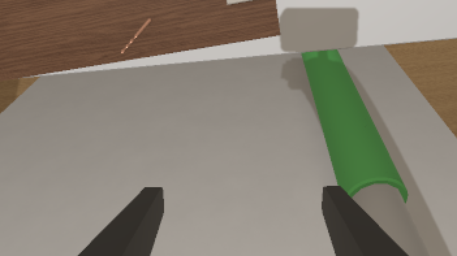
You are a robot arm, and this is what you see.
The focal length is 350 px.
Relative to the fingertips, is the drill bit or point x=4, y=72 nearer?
The drill bit.
